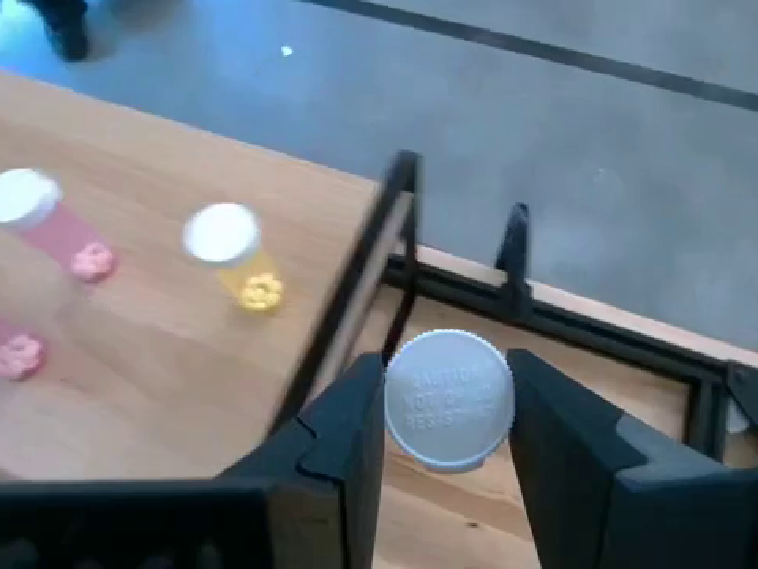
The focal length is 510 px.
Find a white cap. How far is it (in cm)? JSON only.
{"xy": [449, 388], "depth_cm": 10.0}
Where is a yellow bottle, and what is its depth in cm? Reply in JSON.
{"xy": [221, 236], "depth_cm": 19.6}
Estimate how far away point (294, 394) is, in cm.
20.8
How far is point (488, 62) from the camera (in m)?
1.692
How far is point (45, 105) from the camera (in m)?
0.308
